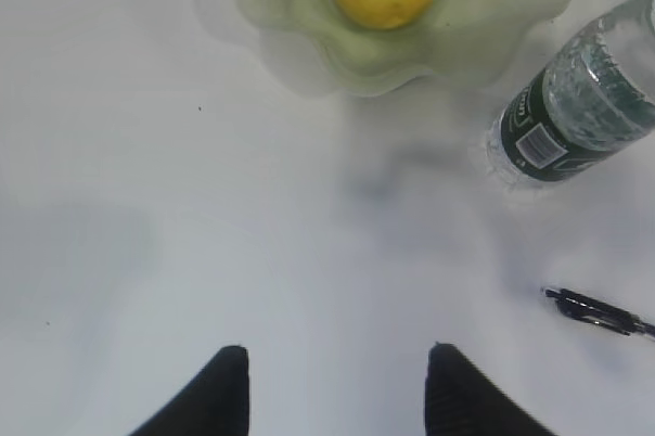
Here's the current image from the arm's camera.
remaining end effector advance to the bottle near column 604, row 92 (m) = 0.147
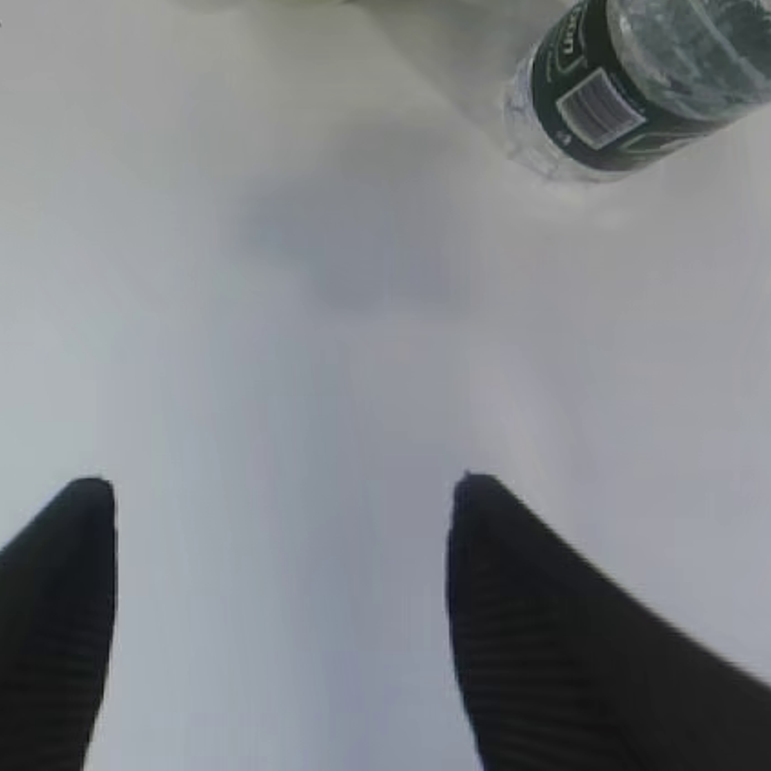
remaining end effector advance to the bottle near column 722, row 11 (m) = 0.136
